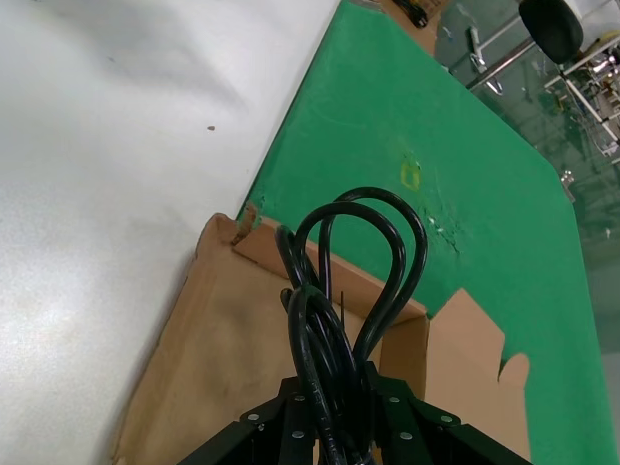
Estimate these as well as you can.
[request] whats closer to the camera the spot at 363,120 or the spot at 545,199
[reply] spot at 363,120
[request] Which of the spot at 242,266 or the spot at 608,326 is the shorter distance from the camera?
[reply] spot at 242,266
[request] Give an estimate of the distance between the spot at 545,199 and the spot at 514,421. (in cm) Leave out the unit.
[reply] 43.7
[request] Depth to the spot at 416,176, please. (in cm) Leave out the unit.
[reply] 51.0
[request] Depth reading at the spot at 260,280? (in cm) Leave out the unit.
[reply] 32.3
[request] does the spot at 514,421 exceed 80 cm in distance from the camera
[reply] No.
